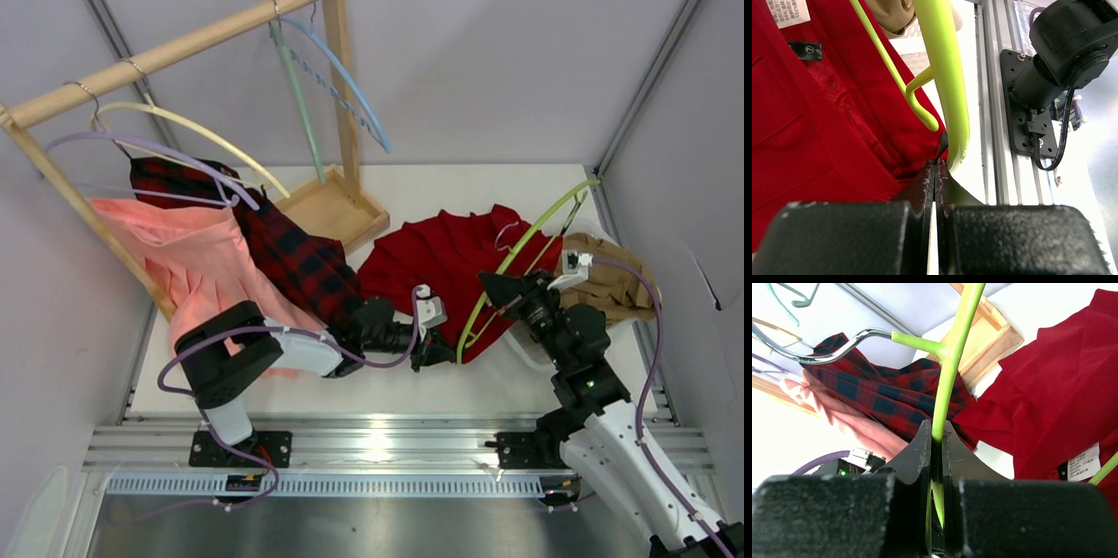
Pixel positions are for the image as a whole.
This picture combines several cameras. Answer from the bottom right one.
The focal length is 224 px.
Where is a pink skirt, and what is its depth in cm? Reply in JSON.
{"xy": [849, 429], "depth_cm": 45.9}
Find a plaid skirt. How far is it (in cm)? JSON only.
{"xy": [883, 391], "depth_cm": 41.9}
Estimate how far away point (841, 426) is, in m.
0.46
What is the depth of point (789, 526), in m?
0.03
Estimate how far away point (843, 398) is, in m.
0.44
